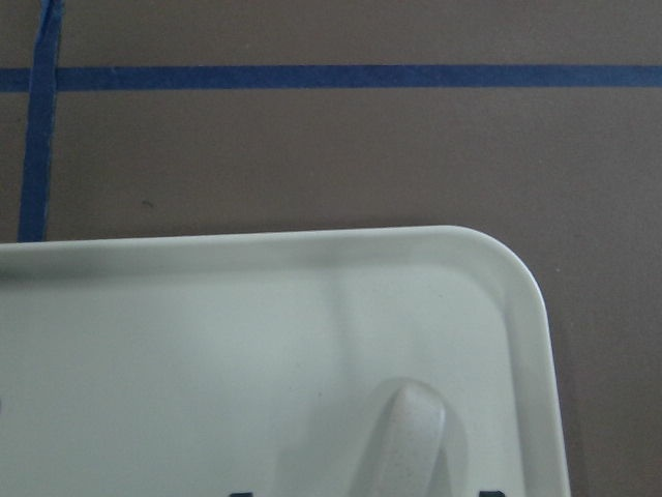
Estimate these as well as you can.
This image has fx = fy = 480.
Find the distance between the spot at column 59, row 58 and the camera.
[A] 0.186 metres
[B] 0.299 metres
A
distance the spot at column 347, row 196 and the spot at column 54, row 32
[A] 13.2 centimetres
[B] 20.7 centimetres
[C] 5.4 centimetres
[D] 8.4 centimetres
A
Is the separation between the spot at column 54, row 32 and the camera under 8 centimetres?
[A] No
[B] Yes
A
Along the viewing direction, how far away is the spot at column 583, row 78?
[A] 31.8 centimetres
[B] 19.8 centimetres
B
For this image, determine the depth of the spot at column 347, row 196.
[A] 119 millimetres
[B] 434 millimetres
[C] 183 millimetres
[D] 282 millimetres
C
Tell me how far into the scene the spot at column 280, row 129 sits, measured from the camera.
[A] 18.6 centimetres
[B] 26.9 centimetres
A
